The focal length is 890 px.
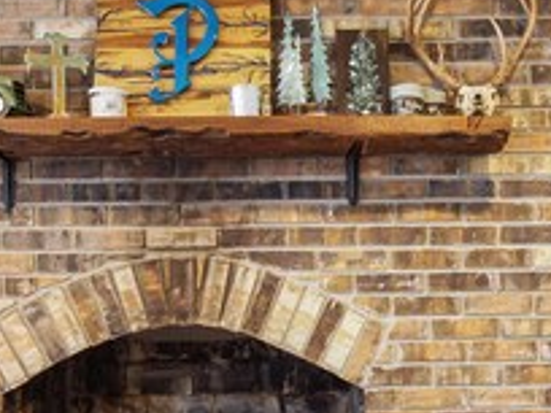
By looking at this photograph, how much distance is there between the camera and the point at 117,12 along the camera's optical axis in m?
2.58

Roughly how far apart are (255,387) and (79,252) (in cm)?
83

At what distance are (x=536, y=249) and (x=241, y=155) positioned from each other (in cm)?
89

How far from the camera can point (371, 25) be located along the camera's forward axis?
8.56 feet

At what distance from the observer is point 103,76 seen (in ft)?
8.40

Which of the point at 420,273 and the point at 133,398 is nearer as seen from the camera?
the point at 420,273

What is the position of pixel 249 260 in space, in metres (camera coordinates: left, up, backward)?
(0.07, -0.16, -2.54)

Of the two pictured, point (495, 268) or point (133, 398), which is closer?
point (495, 268)

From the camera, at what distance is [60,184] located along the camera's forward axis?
257cm

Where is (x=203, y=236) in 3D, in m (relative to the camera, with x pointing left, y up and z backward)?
(0.20, -0.09, -2.54)

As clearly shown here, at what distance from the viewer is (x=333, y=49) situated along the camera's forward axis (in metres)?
2.59

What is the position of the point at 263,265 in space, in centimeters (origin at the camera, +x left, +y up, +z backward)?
(3, -17, -254)

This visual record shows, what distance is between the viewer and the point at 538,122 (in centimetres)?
258

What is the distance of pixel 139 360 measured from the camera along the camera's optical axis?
304 cm

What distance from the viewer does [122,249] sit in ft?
8.36

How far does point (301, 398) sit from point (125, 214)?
933 millimetres

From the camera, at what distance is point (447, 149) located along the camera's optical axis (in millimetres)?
2510

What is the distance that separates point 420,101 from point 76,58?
3.10 ft

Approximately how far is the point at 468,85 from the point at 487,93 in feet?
0.38

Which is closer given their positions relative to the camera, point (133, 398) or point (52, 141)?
point (52, 141)

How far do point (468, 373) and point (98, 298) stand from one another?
3.53 ft
